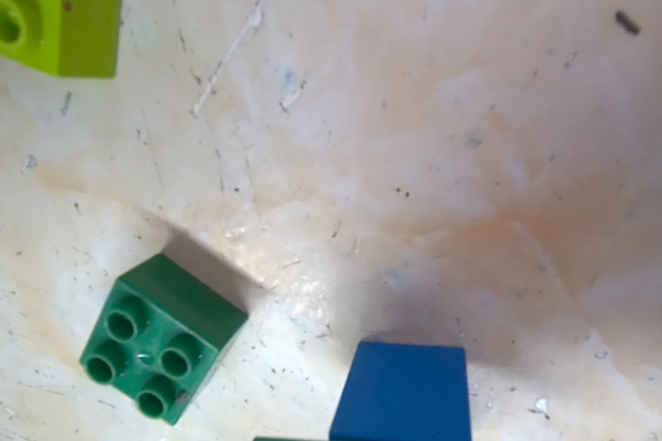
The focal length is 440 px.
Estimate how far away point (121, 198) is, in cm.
12.5
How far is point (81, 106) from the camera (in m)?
0.118
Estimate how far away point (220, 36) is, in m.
0.107
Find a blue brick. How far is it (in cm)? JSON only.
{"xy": [405, 393], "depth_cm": 11.0}
